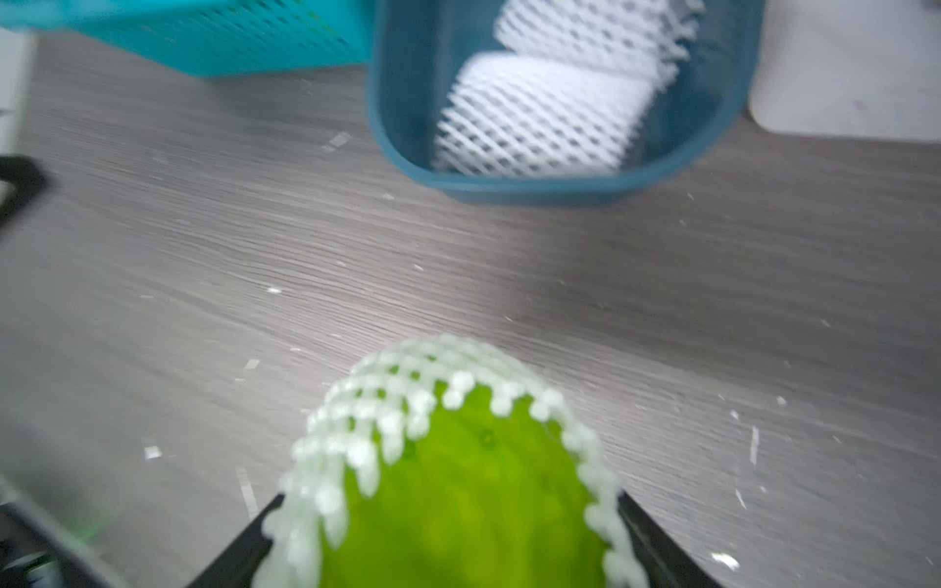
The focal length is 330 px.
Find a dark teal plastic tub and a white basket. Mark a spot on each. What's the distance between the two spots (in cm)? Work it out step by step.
Dark teal plastic tub: at (429, 33), depth ~ 19.8 cm
White basket: at (537, 117), depth ~ 16.6 cm
Offset across the image ~ 8.5 cm
Depth offset = 19.8 - 16.6 = 3.2 cm
Distance = sqrt(offset across the image**2 + depth offset**2) = sqrt(8.5**2 + 3.2**2) = 9.1 cm
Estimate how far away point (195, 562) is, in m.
0.272
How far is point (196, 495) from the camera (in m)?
0.276
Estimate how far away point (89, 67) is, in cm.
35.8
